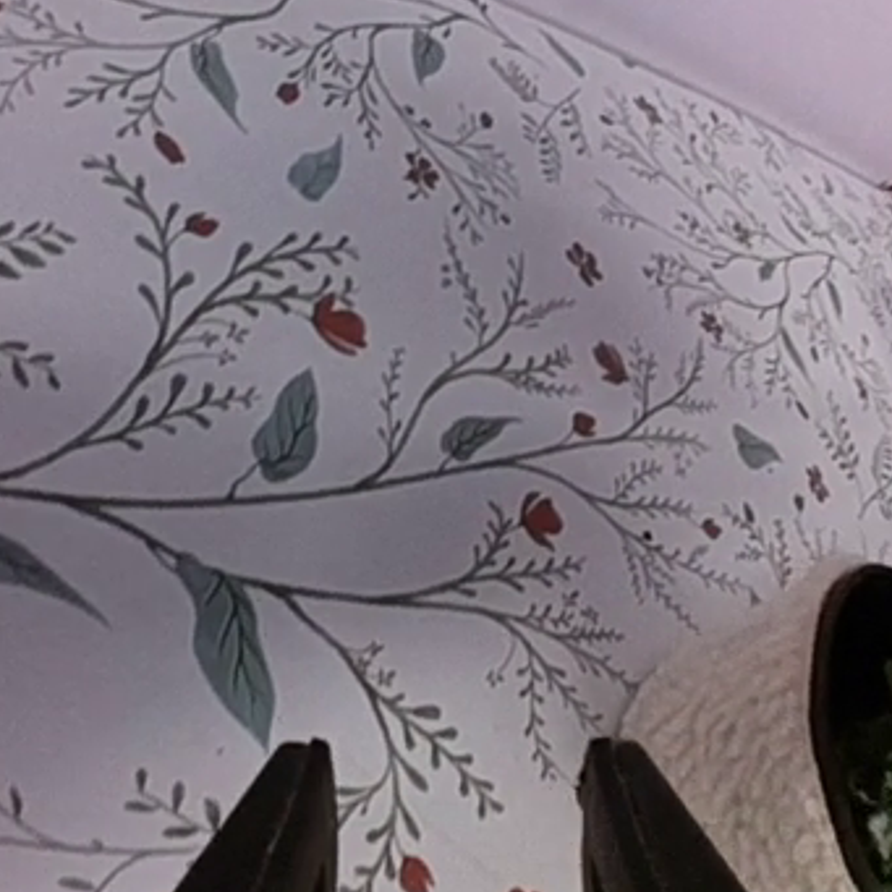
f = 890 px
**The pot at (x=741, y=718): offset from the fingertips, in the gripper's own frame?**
0.063 metres right, 0.069 metres down, 0.063 metres forward

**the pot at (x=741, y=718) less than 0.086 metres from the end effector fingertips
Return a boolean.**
false

